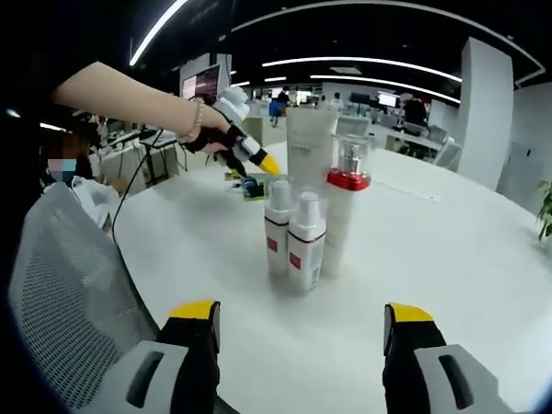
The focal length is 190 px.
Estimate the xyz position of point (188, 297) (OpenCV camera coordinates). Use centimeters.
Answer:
(-10.9, 10.7, 19.9)

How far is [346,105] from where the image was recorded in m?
4.562

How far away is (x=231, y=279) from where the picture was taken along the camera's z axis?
0.748 feet

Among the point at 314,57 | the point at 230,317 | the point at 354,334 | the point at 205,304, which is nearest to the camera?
the point at 205,304

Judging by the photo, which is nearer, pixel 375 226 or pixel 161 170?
pixel 375 226

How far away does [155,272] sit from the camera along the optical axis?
0.229 metres

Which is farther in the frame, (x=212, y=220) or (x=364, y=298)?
(x=212, y=220)

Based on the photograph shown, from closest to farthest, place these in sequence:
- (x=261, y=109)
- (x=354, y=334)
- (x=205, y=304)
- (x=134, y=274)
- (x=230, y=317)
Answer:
1. (x=205, y=304)
2. (x=354, y=334)
3. (x=230, y=317)
4. (x=134, y=274)
5. (x=261, y=109)

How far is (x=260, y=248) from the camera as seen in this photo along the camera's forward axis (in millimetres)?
278

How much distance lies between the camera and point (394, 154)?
878mm

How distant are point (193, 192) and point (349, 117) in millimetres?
1711

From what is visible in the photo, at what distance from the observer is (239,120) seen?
1.100 feet

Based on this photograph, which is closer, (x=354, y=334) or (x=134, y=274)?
(x=354, y=334)

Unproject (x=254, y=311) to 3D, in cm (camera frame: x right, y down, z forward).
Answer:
(-2.5, 11.2, 18.7)

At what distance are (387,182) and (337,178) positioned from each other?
433mm

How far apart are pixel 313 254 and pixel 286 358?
105mm

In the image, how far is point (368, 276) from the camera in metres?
0.220

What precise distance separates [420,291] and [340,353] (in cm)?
14.1

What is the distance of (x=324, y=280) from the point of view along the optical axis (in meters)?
0.222

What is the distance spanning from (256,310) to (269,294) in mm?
26

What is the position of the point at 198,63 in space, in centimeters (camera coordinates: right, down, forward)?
(-167.0, -293.8, 291.8)

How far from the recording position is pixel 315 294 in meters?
0.203

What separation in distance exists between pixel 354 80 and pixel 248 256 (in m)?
5.717
